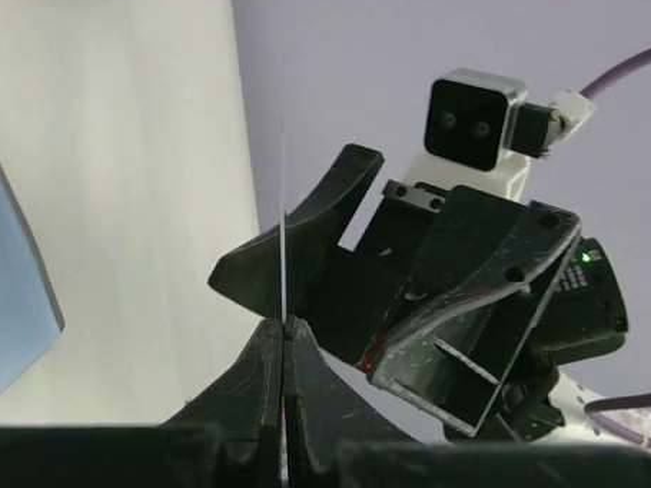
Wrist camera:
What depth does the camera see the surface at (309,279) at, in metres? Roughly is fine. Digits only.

0.27

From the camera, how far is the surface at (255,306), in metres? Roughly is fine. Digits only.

0.23

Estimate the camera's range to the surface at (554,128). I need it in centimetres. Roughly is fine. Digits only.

28

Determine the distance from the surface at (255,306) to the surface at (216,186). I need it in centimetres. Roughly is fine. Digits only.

45

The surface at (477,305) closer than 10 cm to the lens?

No.

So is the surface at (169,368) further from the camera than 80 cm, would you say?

No.

